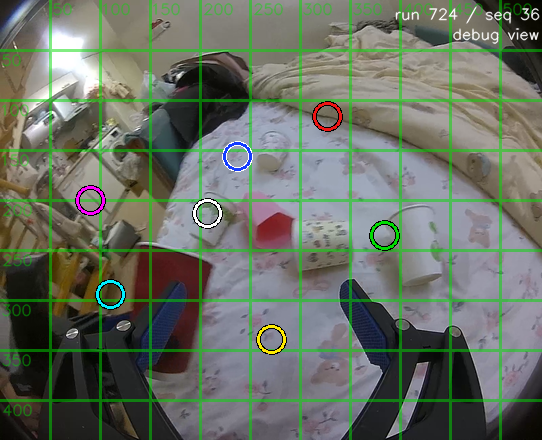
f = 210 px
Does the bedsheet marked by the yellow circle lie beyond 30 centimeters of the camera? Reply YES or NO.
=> NO
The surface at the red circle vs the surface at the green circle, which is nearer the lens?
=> the surface at the green circle
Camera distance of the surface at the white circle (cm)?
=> 35.0 centimeters
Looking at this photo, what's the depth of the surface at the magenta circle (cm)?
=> 183.2 centimeters
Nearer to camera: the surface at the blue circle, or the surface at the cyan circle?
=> the surface at the blue circle
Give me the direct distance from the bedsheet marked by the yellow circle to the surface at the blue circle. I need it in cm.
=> 45.9 centimeters
